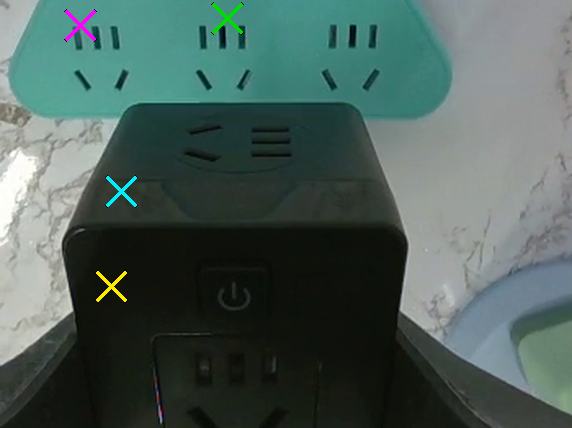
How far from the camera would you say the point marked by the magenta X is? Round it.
Approx. 21 cm.
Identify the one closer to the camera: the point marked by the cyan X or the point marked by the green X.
The point marked by the cyan X.
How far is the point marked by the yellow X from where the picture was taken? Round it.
Approx. 11 cm.
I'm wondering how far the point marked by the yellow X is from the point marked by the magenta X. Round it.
Approx. 13 cm.
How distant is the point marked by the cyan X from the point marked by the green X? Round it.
Approx. 11 cm.
